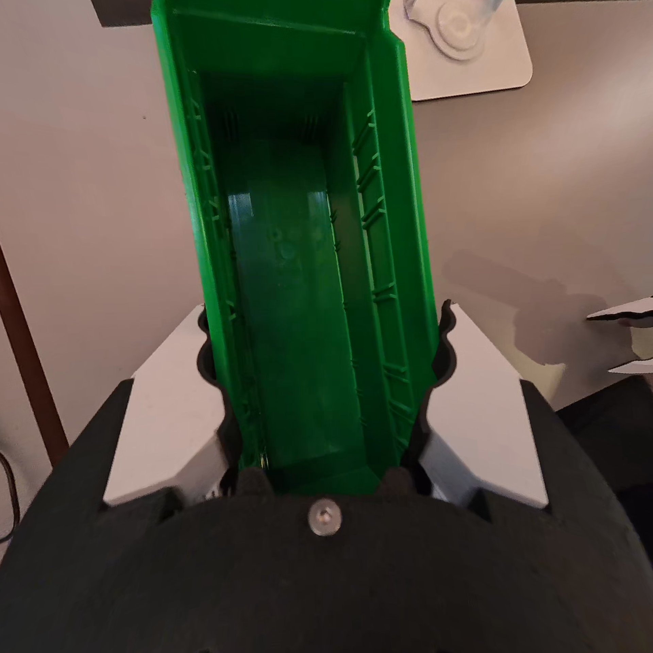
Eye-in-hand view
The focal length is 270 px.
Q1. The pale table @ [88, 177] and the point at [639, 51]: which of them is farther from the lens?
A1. Looking at the pale table @ [88, 177] and the point at [639, 51], the one further back is the point at [639, 51].

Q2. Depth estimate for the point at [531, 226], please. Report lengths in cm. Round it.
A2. In this image, the depth of the point at [531, 226] is roughly 39 cm.

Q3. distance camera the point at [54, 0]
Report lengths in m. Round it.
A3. The point at [54, 0] is at a depth of 0.27 m.

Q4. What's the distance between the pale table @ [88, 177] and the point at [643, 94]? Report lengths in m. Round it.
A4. In the real scene, the pale table @ [88, 177] and the point at [643, 94] are separated by 0.80 m, point to point.

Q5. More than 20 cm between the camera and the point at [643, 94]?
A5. yes

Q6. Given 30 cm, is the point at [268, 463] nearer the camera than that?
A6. yes

